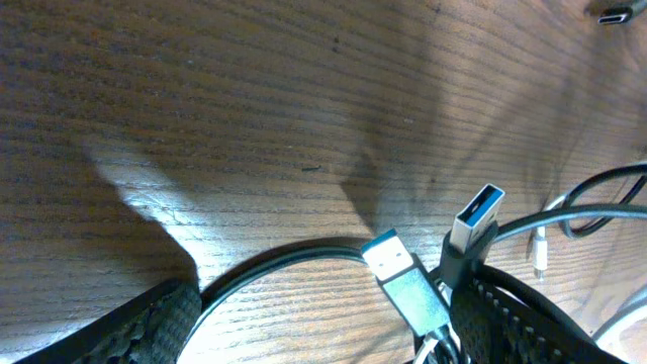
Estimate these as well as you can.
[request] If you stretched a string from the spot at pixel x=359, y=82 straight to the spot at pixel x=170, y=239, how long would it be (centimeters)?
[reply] ~7.2 cm
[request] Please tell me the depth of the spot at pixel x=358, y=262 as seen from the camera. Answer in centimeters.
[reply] ~13.0 cm
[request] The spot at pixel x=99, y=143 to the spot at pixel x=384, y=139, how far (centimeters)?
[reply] ~8.3 cm
